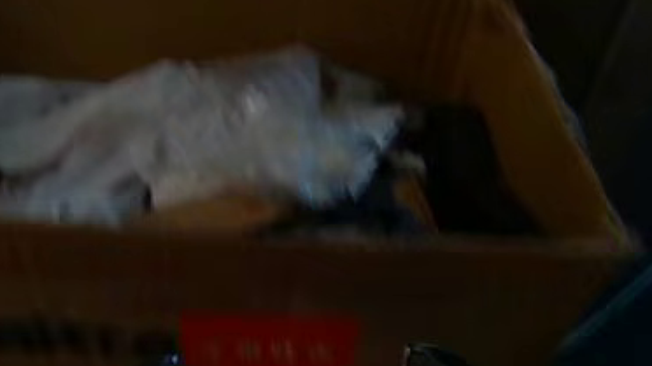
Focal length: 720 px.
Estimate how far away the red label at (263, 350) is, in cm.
39.0
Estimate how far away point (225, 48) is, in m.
0.582
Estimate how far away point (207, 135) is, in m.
0.493
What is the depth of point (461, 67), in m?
0.570
